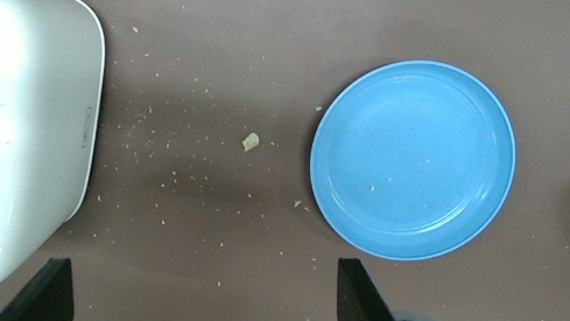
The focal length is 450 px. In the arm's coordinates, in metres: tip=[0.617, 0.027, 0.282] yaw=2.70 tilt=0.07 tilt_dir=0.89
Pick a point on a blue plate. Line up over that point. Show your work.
Blue plate: at (413, 159)
Spot straight below the gripper: (229, 114)
Offset right in the picture: about 0.183 m
Offset up in the picture: about -0.048 m
Picture right, in the arm's axes = (cos(yaw), sin(yaw)) = (cos(2.70), sin(2.70)) = (-0.904, 0.427)
Picture up, in the arm's axes = (-sin(yaw), cos(yaw)) = (-0.427, -0.904)
Move = offset right * picture right + offset up * picture up = 0.183 * (-0.904, 0.427) + (-0.048) * (-0.427, -0.904) = (-0.145, 0.122) m
Goal = tip + move = (0.617, 0.027) + (-0.145, 0.122) = (0.472, 0.149) m
Distance to move = sqrt((-0.145)^2 + 0.122^2) = 0.189 m
Lined up before the move (within 0.02 m)? 0.189 >= 0.02, so no
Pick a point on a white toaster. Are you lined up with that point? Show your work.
White toaster: at (21, 116)
Spot straight below the gripper: (229, 114)
Offset right in the picture: about -0.130 m
Offset up in the picture: about 0.032 m
Picture right, in the arm's axes = (cos(yaw), sin(yaw)) = (cos(2.70), sin(2.70)) = (-0.904, 0.427)
Picture up, in the arm's axes = (-sin(yaw), cos(yaw)) = (-0.427, -0.904)
Move = offset right * picture right + offset up * picture up = -0.130 * (-0.904, 0.427) + 0.032 * (-0.427, -0.904) = (0.104, -0.084) m
Goal = tip + move = (0.617, 0.027) + (0.104, -0.084) = (0.721, -0.057) m
Distance to move = sqrt(0.104^2 + (-0.084)^2) = 0.134 m
Lined up (within 0.02 m)? 0.134 >= 0.02, so no
